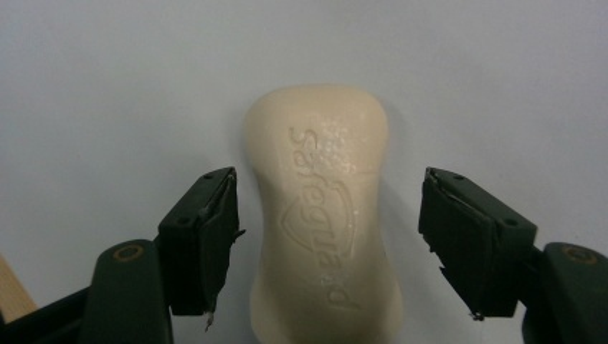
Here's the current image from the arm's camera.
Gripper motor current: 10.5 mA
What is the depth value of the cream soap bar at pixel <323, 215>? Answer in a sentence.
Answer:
The image puts the cream soap bar at pixel <323, 215> at a depth of 96 mm.
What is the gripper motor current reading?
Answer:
The gripper motor current is 10.5 mA.
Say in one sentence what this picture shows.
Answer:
The picture shows a cream bar of soap on a pale surface between the two open fingers of a dark gripper.
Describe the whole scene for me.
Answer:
A cream bar of soap with a narrow middle and embossed lettering lies on a plain pale surface. Two dark gripper fingers are open on either side of it, not touching it. A bit of something light brown, possibly wood, shows at the lower left edge.
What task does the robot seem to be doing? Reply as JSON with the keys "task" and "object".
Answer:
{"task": "lining up the open gripper to grasp an object", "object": "cream bar of soap"}
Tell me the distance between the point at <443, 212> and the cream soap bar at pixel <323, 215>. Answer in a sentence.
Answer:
distance from the point at <443, 212> to the cream soap bar at pixel <323, 215> is roughly 34 mm
